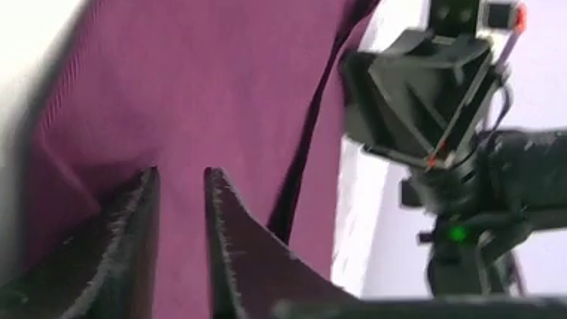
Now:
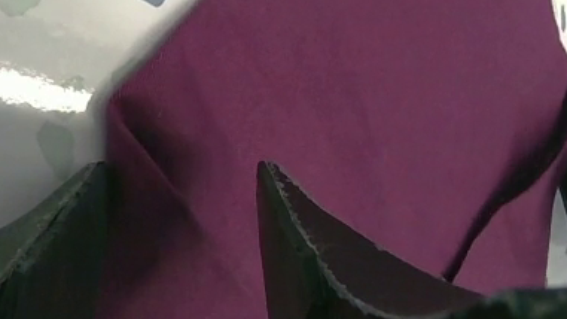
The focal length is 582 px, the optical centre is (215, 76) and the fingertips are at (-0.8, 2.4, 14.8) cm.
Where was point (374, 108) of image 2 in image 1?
[257, 35]
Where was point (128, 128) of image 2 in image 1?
[51, 153]
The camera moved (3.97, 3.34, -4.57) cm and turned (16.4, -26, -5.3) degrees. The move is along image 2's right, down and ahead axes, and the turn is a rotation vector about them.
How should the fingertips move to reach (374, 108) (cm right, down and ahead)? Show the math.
Same point in image 1: (257, 35)
Lens distortion: small
Corrected for the turn = (257, 35) rotated by (-16.4, 26, 5.3) degrees = (555, 232)
Disparity in x = 555 - 374 = 181 px
Pixels from centre = 555 - 215 = 340 px
Depth = (focal length * move right - pixels from centre * move ahead) / disparity = (582 * 3.97 - 340 * (-4.57)) / 181 = (2310.54 - (-1553.8)) / 181 = 3864.34 / 181 = 21.3 cm
Right of the camera = (x - centre x) * depth / focal length = (374 - 215) * 21.3 / 582 = 5.8 cm
Down from the camera = (y - centre y) * depth / focal length = (108 - 76) * 21.3 / 582 = 1.2 cm
Offset = (right, down, depth) - fingertips = (5.8, 1.2, 21.3) - (-0.8, 2.4, 14.8) = (6.6, -1.2, 6.5) cm
Between the fingers? no
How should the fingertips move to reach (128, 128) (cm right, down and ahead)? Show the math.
Same point in image 1: (51, 153)
Lens distortion: small
Corrected for the turn = (51, 153) rotated by (-16.4, 26, 5.3) degrees = (305, 328)
Disparity in y = 328 - 128 = 200 px
Pixels from centre = 328 - 76 = 252 px
Depth = (focal length * move down - pixels from centre * move ahead) / disparity = (582 * 3.34 - 252 * (-4.57)) / 200 = (1943.88 - (-1151.64)) / 200 = 3095.52 / 200 = 15.5 cm
Right of the camera = (x - centre x) * depth / focal length = (128 - 215) * 15.5 / 582 = -2.3 cm
Down from the camera = (y - centre y) * depth / focal length = (128 - 76) * 15.5 / 582 = 1.4 cm
Offset = (right, down, depth) - fingertips = (-2.3, 1.4, 15.5) - (-0.8, 2.4, 14.8) = (-1.5, -1.0, 0.7) cm
Between the fingers? maybe
